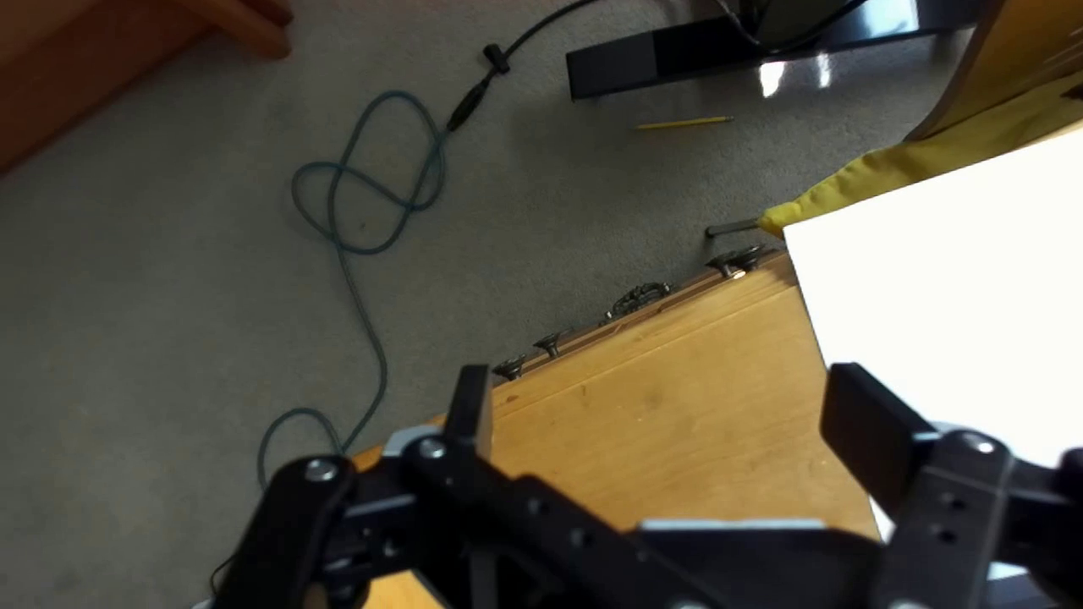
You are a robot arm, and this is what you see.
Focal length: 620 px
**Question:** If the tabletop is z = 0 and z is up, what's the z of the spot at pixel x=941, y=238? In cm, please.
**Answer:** 0.0 cm

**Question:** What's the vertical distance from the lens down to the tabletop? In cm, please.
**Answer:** 33.3 cm

